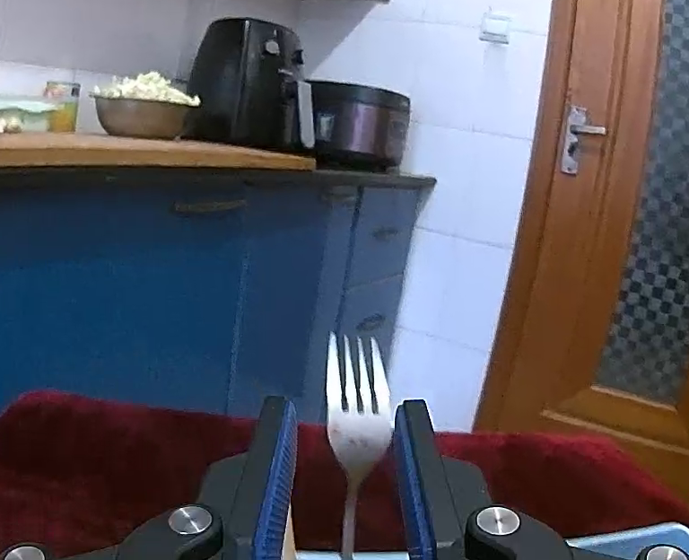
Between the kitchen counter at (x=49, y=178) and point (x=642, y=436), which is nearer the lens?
The kitchen counter at (x=49, y=178).
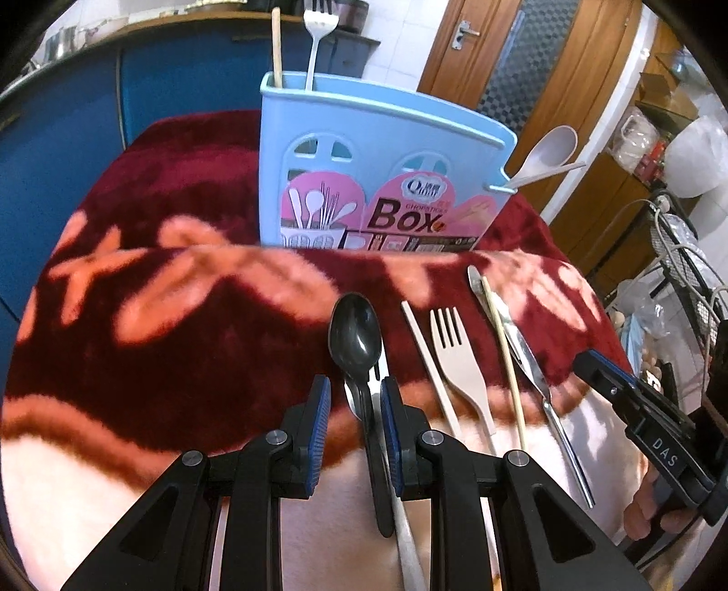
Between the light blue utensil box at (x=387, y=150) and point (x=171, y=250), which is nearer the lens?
The light blue utensil box at (x=387, y=150).
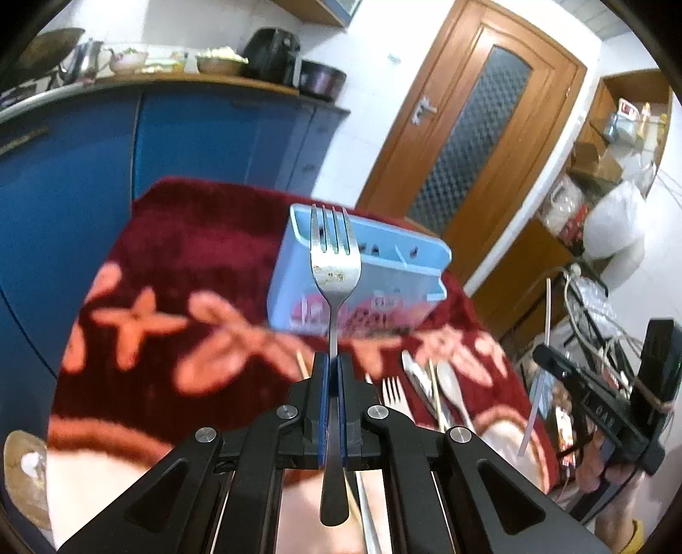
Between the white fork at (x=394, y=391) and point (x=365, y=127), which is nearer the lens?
The white fork at (x=394, y=391).
